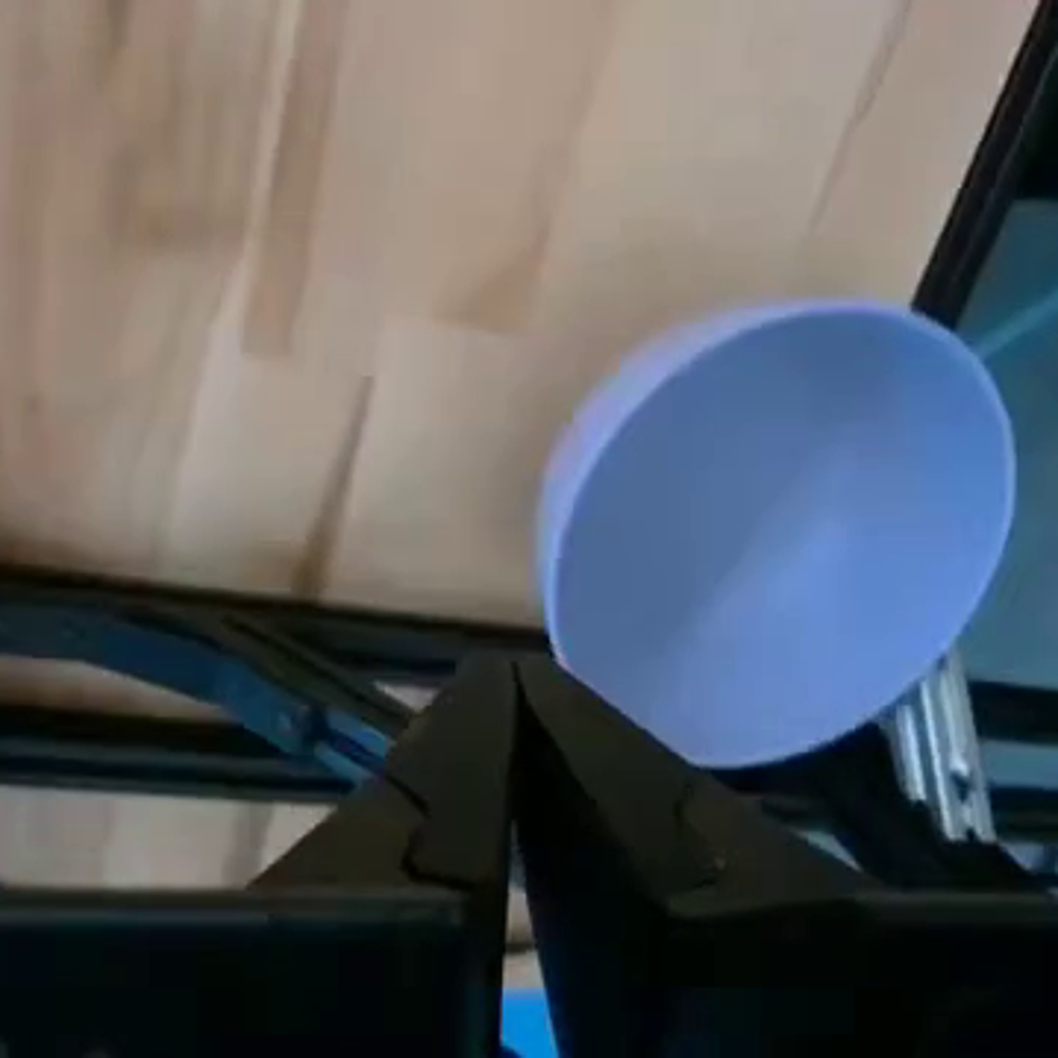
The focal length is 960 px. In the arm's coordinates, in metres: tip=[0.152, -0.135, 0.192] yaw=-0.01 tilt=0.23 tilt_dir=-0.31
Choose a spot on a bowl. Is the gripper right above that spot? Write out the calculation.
Bowl: pixel (786, 530)
Where the gripper would land: (324, 334)
Gap right in the picture ≈ 0.144 m
Gap up in the picture ≈ -0.064 m
Picture right, in the arm's axes = (cos(yaw), sin(yaw)) = (cos(-0.01), sin(-0.01)) = (1.000, -0.010)
Picture up, in the arm's axes = (-sin(yaw), cos(yaw)) = (0.010, 1.000)
Move = gap right · picture right + gap up · picture up = 0.144 · (1.000, -0.010) + (-0.064) · (0.010, 1.000) = (0.143, -0.065) m
Target = tip + move = (0.152, -0.135) + (0.143, -0.065) = (0.295, -0.200) m
Distance to move = √(0.143² + (-0.065)²) = 0.157 m
Lined up (within 0.02 m)? 0.157 ≥ 0.02, so no
